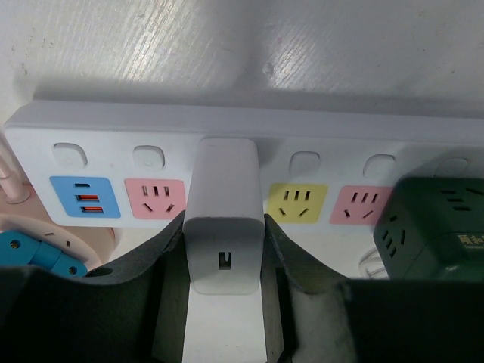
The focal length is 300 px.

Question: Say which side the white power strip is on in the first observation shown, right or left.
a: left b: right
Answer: b

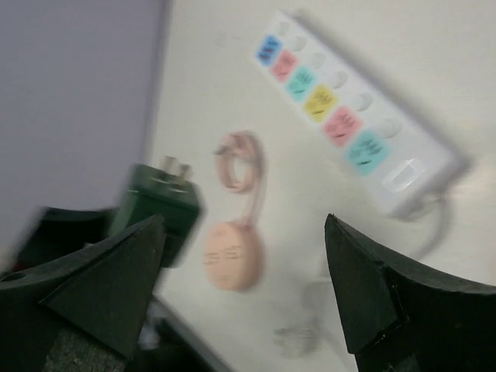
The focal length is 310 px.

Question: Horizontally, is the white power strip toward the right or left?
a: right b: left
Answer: a

